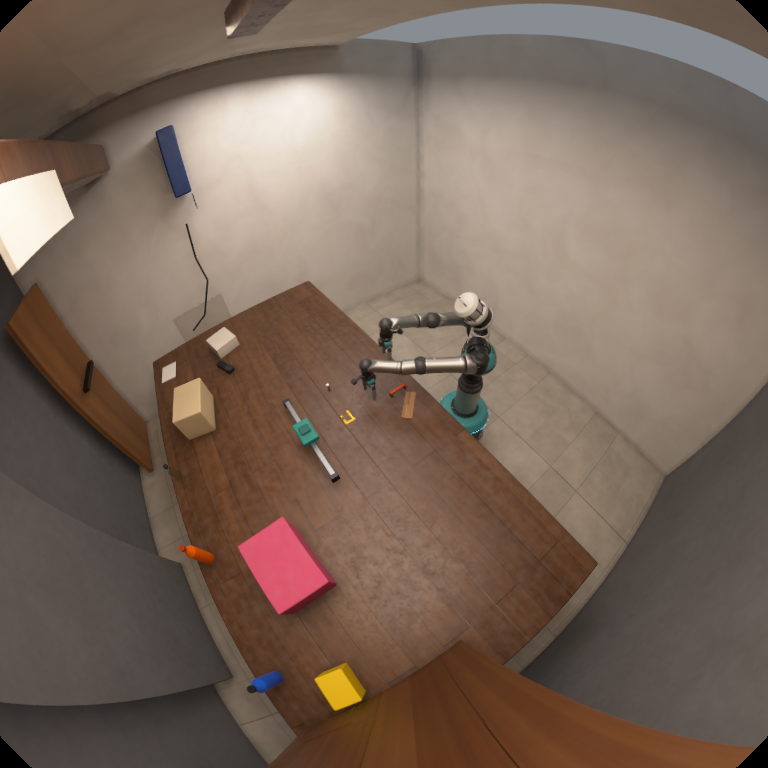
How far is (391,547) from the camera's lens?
1244mm

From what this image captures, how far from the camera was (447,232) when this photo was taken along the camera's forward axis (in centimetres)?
298.8

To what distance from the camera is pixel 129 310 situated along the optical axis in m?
1.95

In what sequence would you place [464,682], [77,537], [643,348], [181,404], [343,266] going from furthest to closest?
[343,266]
[643,348]
[181,404]
[77,537]
[464,682]

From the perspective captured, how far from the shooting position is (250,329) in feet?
7.36

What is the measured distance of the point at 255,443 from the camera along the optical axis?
161.1 cm

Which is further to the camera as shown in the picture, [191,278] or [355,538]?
[191,278]

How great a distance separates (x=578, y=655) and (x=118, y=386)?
398.9 centimetres

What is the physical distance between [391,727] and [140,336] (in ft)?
9.90

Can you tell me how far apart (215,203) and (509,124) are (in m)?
2.35

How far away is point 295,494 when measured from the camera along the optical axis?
1.42 metres

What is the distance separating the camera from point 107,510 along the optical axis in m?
1.48

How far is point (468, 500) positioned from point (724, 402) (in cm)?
203.8

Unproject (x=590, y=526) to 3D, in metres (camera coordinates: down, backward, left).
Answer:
(1.058, -1.813, -1.533)

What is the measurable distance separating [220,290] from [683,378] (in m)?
3.79

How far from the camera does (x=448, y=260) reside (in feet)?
10.56

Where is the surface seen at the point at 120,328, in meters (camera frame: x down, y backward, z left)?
(-0.469, -1.969, 2.225)

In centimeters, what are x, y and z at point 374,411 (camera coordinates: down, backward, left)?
(15.0, -170.9, 5.2)

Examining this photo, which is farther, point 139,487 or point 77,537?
point 139,487

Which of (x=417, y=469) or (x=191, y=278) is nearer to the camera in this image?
(x=417, y=469)

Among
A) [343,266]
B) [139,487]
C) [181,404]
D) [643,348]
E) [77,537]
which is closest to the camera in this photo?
[77,537]

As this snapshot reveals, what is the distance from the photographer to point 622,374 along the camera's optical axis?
204.6cm

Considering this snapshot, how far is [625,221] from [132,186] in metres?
3.40
